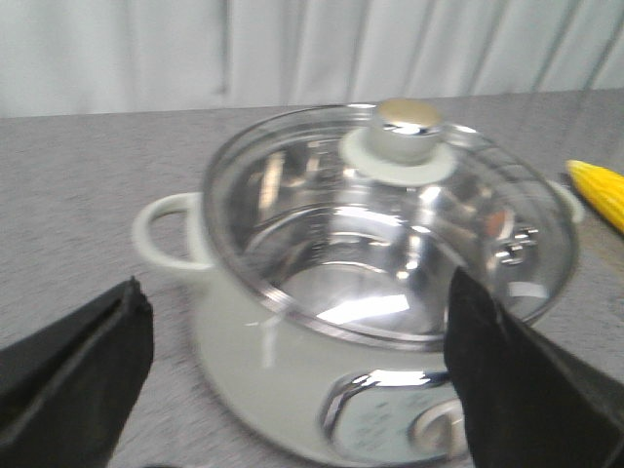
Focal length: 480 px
Q: Give me the depth of the spot at pixel (507, 165). Answer in cm. Leave out the unit.
A: 35.8
Q: How much further away from here is the spot at pixel (313, 289) than the spot at pixel (52, 450), in cm? Leave out the unit.
A: 31.9
Q: Of the spot at pixel (14, 110) and the spot at pixel (353, 332), which lies nearer to the camera?
A: spot at pixel (353, 332)
Q: I want to know how far the spot at pixel (319, 40) is from the camera. Answer in cm. Leave out the unit.
A: 65.9
Q: Work out how far the spot at pixel (107, 129) is from the camera's viewpoint. Answer in cm. Leave out the unit.
A: 59.8
Q: Measure how far the spot at pixel (313, 289) and the spot at pixel (107, 129) are from each other. Answer in cm. Leave out the unit.
A: 36.9
Q: How far is the spot at pixel (353, 332) to the spot at pixel (14, 110), in cm? Leave out the unit.
A: 56.4
